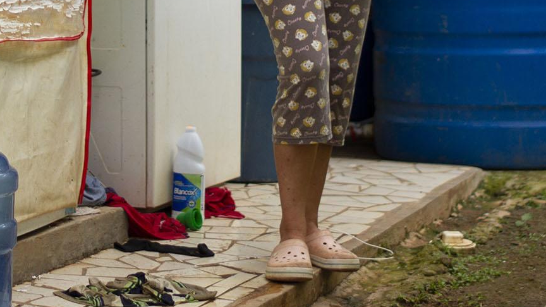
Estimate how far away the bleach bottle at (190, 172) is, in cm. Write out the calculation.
Edge pixels: (191, 126), (188, 230)
Real span ~ 34.5 cm
Apparent span = sqrt((191 - 188)**2 + (230 - 126)**2) = 104 px
Focal length ~ 1340 px
Depth = focal length * real span / apparent span = 1340 * 34.5 / 104 = 444.5 cm
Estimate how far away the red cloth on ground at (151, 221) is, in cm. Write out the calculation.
Edge pixels: (106, 199), (187, 237)
Real span ~ 28.8 cm
Apparent span = sqrt((187 - 106)**2 + (237 - 199)**2) = 89 px
Depth = focal length * real span / apparent span = 1340 * 28.8 / 89 = 433.6 cm
